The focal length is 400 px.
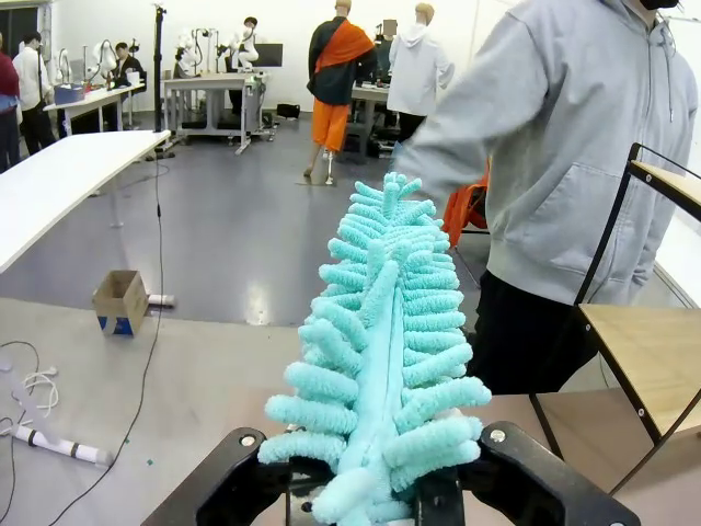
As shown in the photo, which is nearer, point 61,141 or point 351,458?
point 351,458

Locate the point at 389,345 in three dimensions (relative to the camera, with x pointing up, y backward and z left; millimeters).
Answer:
(-25, -127, -12)

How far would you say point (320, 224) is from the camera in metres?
2.997

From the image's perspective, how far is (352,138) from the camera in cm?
471.3

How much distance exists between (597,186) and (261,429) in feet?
2.047

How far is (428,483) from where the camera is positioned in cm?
8.5

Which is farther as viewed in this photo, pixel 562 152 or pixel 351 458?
pixel 562 152

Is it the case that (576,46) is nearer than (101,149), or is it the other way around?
(576,46)

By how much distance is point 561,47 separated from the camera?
493 mm

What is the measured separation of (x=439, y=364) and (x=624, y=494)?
462 mm

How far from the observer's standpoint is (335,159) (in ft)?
14.681

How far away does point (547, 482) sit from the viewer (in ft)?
0.250

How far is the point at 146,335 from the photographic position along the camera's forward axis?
175.4 cm

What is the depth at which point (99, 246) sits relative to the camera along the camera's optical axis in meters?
2.382

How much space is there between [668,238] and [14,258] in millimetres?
1979

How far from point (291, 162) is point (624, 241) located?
396.7 cm

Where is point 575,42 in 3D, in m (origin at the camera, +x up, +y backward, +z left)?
(0.360, -0.486, -0.357)

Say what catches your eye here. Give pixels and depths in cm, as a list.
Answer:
- turquoise microfibre duster (378,351): 12.5 cm
